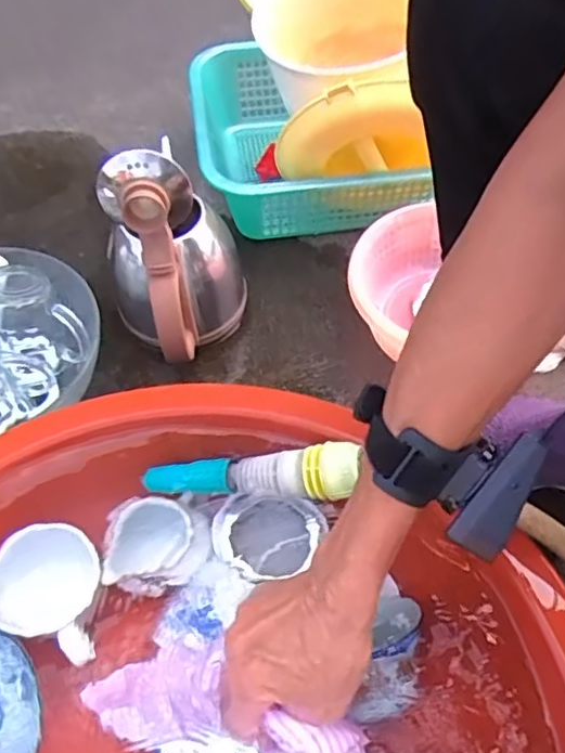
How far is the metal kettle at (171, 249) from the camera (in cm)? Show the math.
Opposite edges: (137, 148), (194, 359)
Real span ≈ 21.1 cm
Span in pixels = √((194 − 137)² + (359 − 148)²) = 219 px
Focal length ≈ 660 px
Depth = focal length × real span ÷ span in pixels = 660 × 21.1 ÷ 219 = 63.6 cm
